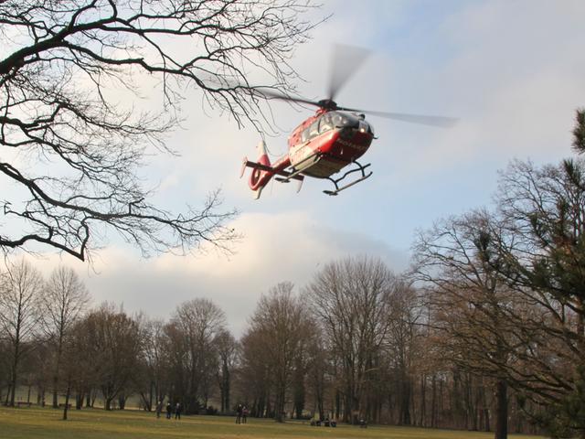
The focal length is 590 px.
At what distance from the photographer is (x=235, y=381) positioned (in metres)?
74.4

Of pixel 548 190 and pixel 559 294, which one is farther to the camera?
pixel 548 190

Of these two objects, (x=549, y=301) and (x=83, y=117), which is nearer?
(x=83, y=117)

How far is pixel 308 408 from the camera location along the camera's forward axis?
7927 centimetres

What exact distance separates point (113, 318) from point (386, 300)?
28.3 meters

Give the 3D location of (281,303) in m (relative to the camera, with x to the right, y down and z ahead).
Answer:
(-1.07, 7.82, 55.52)

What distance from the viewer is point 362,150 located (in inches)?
533

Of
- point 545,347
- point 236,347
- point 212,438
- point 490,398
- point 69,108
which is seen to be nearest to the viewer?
point 69,108

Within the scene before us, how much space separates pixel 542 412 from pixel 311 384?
54.9m

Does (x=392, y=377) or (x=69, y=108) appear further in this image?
(x=392, y=377)

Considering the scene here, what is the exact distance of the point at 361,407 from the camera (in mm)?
59906

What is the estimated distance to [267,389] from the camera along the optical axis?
6114 centimetres

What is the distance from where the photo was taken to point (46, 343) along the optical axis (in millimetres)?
53095

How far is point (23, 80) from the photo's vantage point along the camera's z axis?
7.98 m

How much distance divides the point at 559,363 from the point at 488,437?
24.6 meters

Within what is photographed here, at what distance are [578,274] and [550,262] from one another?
1.28 feet

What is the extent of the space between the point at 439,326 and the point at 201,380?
5405 cm

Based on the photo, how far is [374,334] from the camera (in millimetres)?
54348

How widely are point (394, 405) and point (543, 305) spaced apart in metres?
52.6

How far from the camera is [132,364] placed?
62.2 m

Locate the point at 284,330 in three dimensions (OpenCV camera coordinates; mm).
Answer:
(-714, 10163, 54372)

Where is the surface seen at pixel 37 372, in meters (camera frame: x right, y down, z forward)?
(-24.03, 14.45, 55.86)

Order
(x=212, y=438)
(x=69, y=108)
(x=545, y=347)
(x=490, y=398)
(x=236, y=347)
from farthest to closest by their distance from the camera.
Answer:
(x=236, y=347)
(x=490, y=398)
(x=212, y=438)
(x=545, y=347)
(x=69, y=108)
